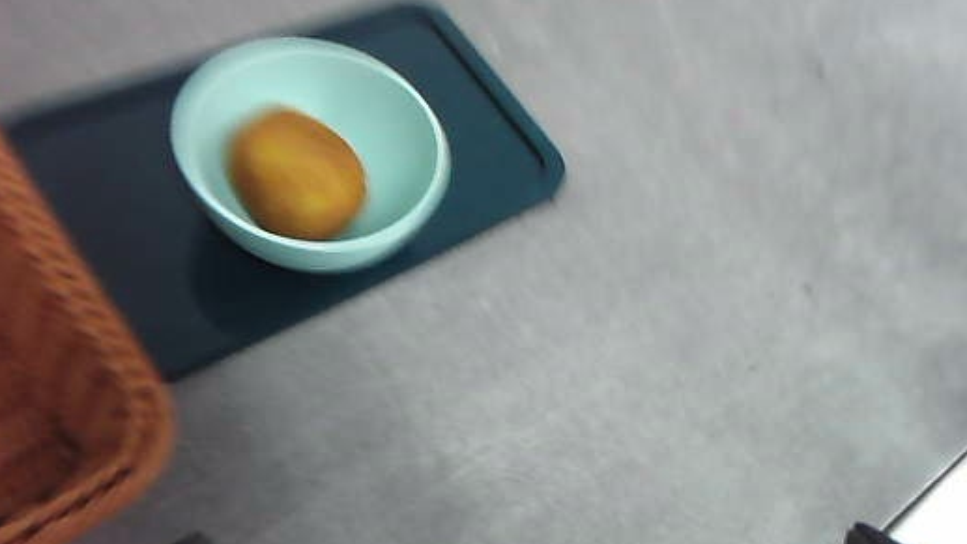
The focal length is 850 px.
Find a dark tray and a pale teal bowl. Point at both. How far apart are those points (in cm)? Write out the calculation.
Dark tray: pixel (197, 300), depth ≈ 40.3 cm
Pale teal bowl: pixel (318, 77), depth ≈ 43.3 cm
Offset in the image plane ≈ 12.5 cm
Depth offset = 43.3 − 40.3 = 3.0 cm
Total distance = √(offset in the image plane² + depth offset²) = √(12.5² + 3.0²) = 12.9 cm
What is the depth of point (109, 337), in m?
0.32
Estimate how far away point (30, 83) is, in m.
0.43
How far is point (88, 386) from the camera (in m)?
0.33
